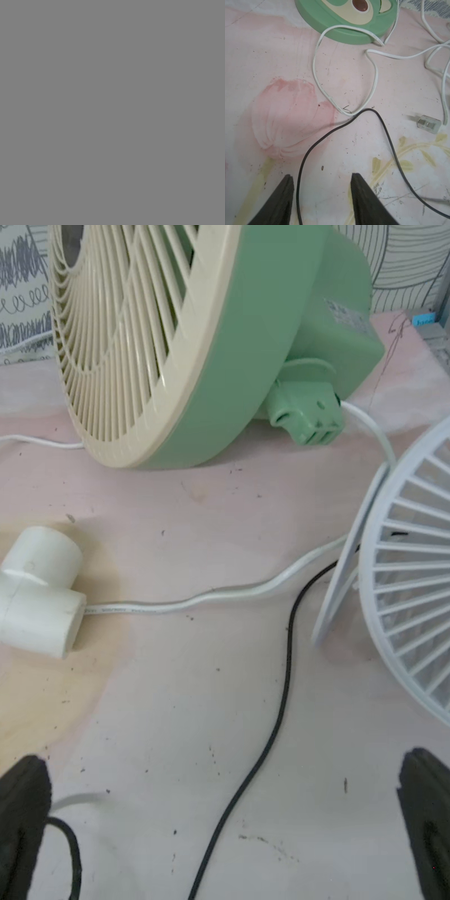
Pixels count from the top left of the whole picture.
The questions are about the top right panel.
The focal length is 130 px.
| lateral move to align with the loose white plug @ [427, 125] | 0.164 m right |
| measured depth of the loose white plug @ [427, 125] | 0.197 m |
